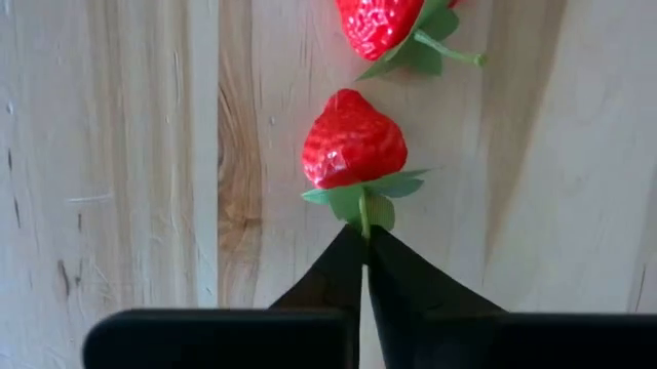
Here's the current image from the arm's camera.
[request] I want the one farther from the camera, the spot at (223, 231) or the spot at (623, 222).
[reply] spot at (623, 222)
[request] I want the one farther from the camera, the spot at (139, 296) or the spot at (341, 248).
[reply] spot at (139, 296)
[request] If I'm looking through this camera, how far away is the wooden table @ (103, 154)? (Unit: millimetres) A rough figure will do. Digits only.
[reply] 108
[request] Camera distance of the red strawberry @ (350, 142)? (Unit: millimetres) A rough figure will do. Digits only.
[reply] 99
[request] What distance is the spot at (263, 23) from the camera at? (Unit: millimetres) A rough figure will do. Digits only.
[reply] 108
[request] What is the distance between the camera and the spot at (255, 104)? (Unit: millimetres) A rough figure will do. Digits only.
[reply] 112
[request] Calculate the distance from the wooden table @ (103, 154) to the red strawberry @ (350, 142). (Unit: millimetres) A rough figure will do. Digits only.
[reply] 81
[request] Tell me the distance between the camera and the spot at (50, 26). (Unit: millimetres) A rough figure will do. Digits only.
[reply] 100
